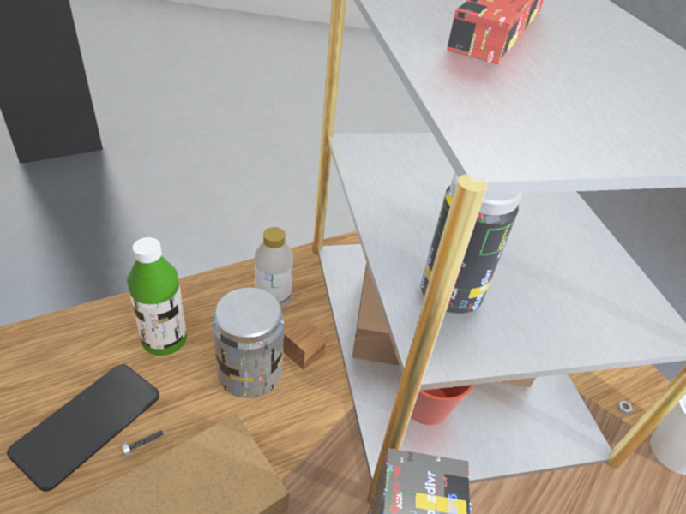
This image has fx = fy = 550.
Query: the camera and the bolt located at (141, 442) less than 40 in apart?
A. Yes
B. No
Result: A. Yes
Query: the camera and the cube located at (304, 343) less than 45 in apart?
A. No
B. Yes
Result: B. Yes
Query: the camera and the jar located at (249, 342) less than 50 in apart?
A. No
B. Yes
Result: B. Yes
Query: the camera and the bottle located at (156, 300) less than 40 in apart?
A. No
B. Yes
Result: B. Yes
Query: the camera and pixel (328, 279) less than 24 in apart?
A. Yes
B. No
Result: B. No
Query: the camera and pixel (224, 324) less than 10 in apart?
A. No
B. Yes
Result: A. No
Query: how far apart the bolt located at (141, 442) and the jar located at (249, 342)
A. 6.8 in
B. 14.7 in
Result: A. 6.8 in
